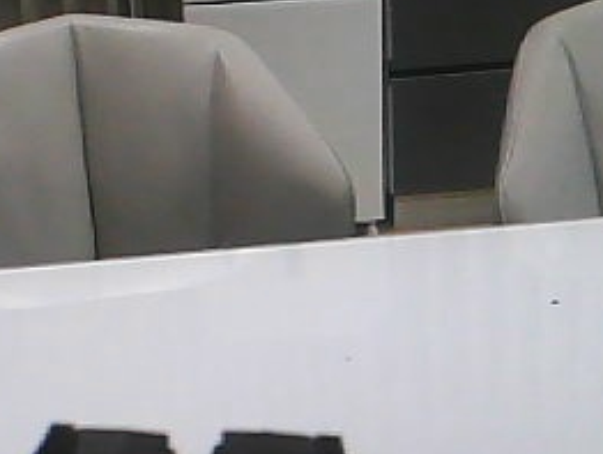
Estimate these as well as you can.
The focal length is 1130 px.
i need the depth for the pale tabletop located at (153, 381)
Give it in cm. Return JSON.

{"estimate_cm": 67.2}

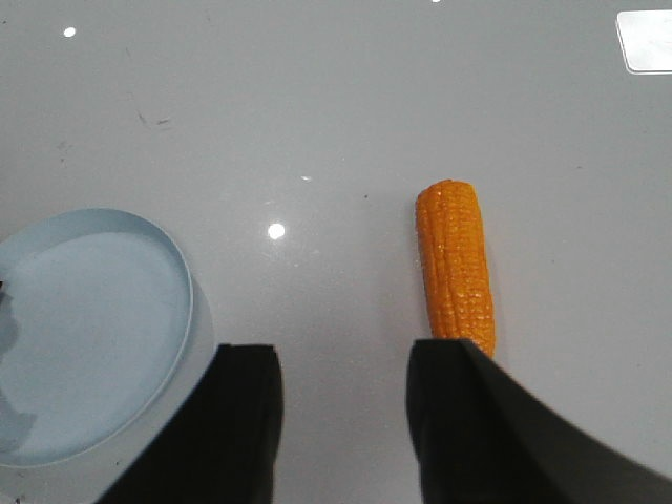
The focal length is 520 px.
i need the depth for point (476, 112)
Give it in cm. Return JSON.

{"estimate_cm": 43.1}

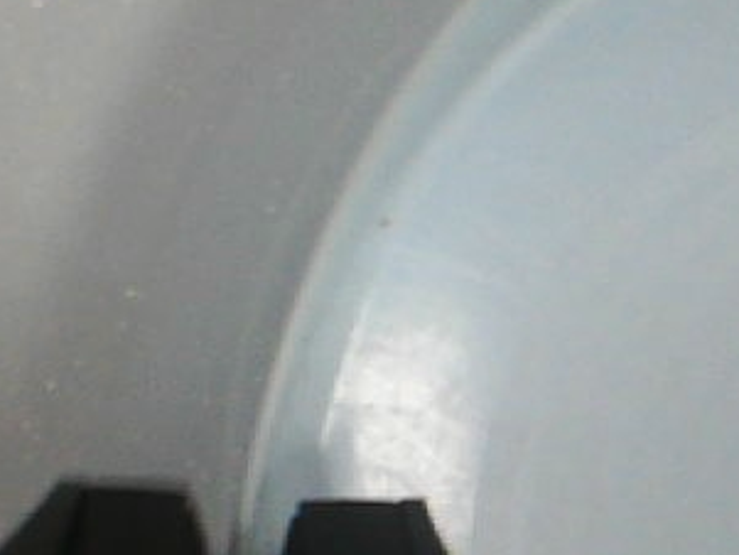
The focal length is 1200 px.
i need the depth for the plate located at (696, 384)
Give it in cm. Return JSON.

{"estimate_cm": 14.6}

